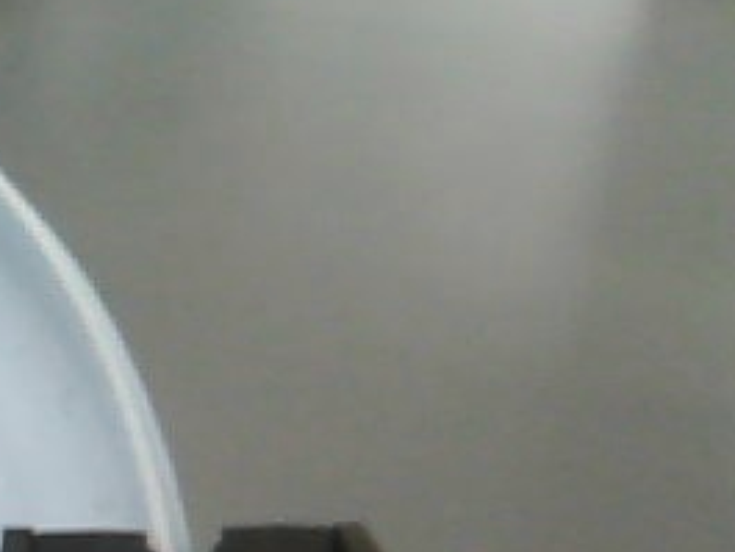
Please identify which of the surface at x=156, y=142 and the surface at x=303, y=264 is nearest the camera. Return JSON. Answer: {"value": "surface at x=303, y=264"}
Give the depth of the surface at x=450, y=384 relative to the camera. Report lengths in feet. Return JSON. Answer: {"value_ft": 5.8}
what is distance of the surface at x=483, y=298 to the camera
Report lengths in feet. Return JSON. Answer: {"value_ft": 6.3}
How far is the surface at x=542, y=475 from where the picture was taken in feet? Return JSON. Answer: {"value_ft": 5.4}
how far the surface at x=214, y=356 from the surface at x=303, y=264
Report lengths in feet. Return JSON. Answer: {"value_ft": 0.8}
